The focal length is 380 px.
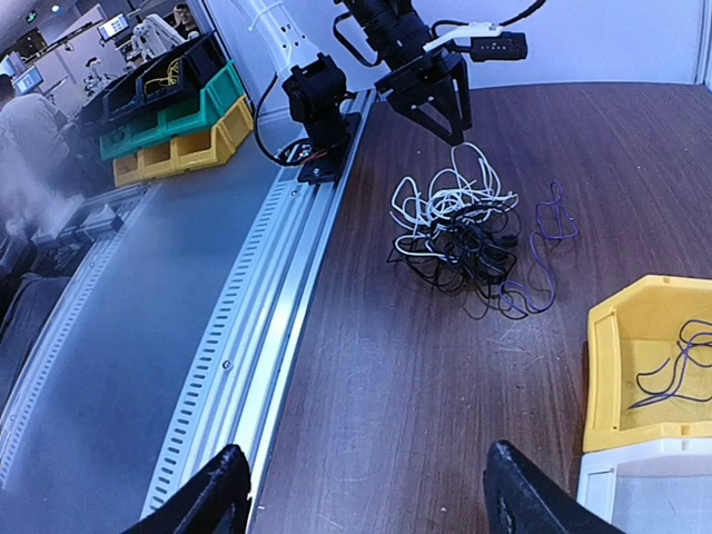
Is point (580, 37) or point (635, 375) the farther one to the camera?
point (580, 37)

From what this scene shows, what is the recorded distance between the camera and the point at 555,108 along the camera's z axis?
0.53 metres

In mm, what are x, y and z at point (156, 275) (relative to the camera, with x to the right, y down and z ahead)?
(-317, 17, 525)

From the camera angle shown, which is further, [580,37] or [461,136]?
[580,37]

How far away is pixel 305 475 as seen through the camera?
282 mm

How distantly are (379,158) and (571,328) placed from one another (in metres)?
0.37

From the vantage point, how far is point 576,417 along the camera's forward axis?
0.816ft

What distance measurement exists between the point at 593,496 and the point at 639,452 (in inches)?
1.67

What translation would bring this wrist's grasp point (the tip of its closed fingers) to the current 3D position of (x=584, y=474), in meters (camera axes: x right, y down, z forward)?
(0.148, 0.086, 0.103)

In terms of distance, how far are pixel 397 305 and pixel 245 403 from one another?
18.0cm

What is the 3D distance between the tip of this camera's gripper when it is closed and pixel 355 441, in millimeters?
221

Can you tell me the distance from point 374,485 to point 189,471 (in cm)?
18.5

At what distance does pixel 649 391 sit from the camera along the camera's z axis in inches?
9.27

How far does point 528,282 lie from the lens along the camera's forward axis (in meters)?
0.34

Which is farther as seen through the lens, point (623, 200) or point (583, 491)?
point (623, 200)

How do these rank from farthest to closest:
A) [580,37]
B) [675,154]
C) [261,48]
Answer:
[261,48]
[580,37]
[675,154]

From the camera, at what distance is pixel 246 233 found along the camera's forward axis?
0.52 meters

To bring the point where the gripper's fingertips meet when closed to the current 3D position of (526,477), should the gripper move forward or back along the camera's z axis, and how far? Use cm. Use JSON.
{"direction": "back", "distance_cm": 2.3}

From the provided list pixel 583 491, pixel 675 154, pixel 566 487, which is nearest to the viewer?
pixel 583 491

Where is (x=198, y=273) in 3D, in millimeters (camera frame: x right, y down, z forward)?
(-228, 12, 497)

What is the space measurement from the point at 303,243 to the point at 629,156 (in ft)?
1.51

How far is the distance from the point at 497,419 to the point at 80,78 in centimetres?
436.5

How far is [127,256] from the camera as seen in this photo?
0.59 meters

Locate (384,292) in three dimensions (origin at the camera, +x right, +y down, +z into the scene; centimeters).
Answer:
(2.3, 2.8, 38.7)

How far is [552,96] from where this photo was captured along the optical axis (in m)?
0.55

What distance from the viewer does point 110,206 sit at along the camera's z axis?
2.485 feet

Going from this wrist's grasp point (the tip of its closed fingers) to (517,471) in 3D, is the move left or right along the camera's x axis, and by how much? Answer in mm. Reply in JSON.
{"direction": "right", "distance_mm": 34}
